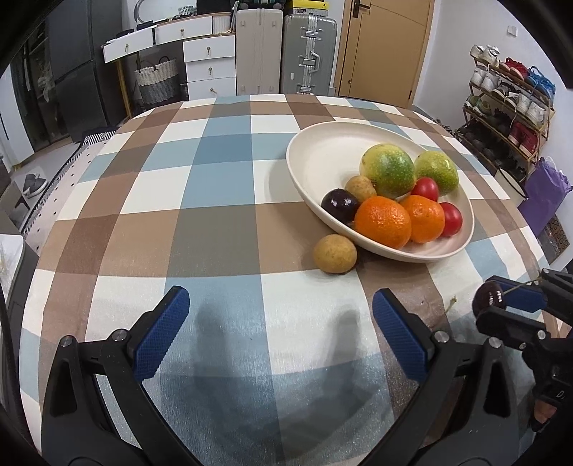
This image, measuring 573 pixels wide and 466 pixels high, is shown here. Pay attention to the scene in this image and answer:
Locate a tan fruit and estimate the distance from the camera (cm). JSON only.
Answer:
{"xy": [335, 253], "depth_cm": 14.6}

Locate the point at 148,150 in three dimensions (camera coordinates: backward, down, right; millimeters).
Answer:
(-269, -110, -193)

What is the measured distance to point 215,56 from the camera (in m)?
1.23

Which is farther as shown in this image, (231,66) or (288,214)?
(231,66)

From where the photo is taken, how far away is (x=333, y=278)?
0.16m

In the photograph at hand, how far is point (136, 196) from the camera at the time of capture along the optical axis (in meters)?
0.20

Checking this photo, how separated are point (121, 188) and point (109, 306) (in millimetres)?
151

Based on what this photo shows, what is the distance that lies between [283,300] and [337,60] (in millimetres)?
2407

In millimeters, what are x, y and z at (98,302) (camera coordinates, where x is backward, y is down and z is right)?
(-126, 63, -149)

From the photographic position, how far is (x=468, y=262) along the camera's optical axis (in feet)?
0.55

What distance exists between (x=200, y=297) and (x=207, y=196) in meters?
0.10

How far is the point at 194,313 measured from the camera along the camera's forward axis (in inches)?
5.34

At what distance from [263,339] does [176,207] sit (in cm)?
14.7

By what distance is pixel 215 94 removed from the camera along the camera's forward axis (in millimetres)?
1480

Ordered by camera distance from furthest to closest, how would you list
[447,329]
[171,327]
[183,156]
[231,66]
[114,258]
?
[231,66] → [183,156] → [114,258] → [447,329] → [171,327]

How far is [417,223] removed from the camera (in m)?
0.16

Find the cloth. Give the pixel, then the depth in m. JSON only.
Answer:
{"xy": [215, 222], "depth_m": 0.189}

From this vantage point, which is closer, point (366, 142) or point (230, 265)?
point (230, 265)

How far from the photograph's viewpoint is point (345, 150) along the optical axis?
269 millimetres
